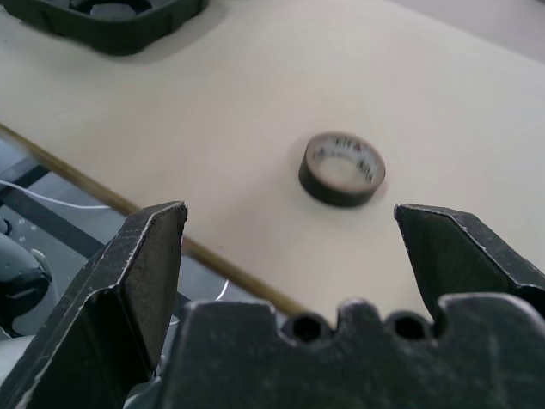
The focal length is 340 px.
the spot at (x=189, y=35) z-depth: 0.30 metres
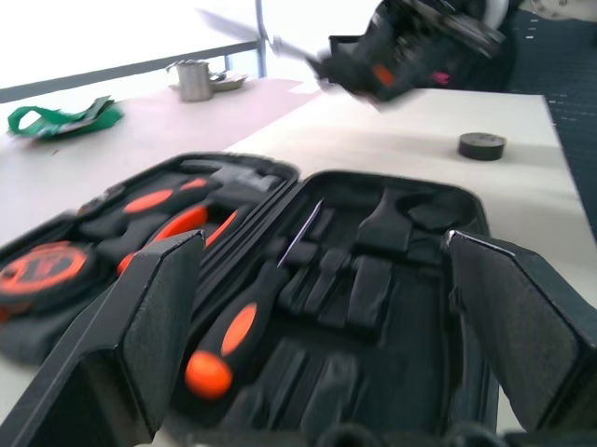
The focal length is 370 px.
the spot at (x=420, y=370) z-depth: 0.17 metres
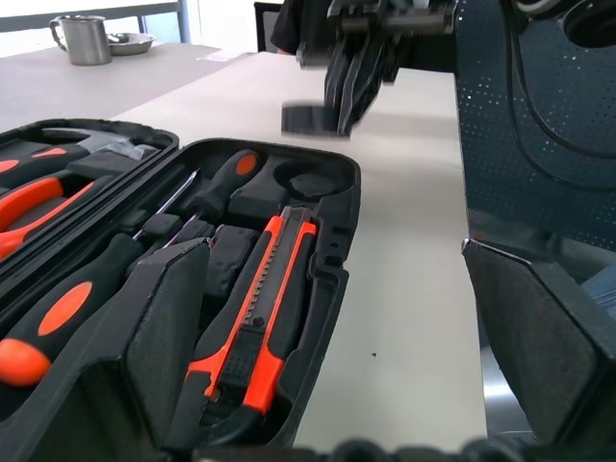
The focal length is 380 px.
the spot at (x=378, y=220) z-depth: 0.27 metres
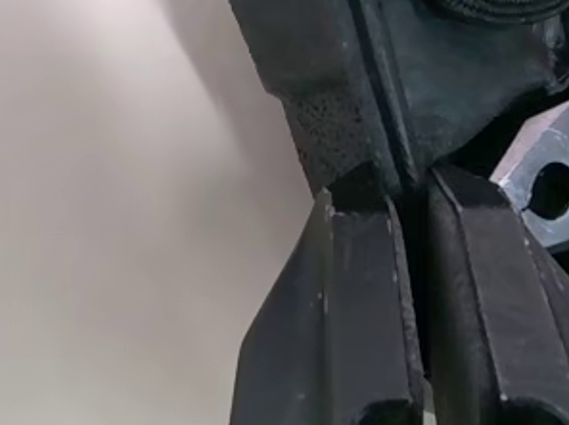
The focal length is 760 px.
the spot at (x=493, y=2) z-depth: 0.10 metres
